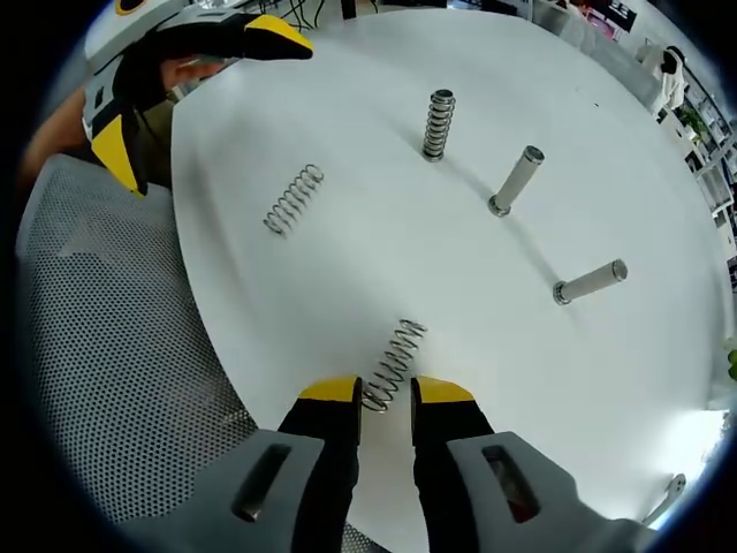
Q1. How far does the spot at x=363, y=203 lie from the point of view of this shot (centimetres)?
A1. 15.1 centimetres

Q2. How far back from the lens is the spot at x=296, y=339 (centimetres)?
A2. 12.8 centimetres

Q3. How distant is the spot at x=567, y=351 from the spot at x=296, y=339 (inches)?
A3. 6.6 inches

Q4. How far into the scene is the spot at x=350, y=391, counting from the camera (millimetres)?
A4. 89 millimetres

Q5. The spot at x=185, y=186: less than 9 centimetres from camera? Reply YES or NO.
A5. NO

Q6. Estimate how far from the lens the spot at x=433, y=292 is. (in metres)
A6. 0.132 metres

